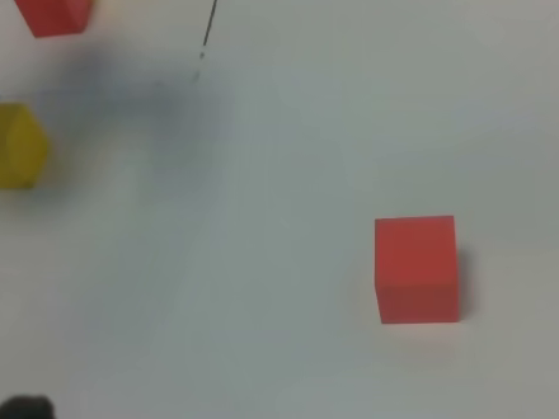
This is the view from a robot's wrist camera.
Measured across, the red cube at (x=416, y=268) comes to 4 cm.
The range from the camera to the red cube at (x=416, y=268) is 37 cm.
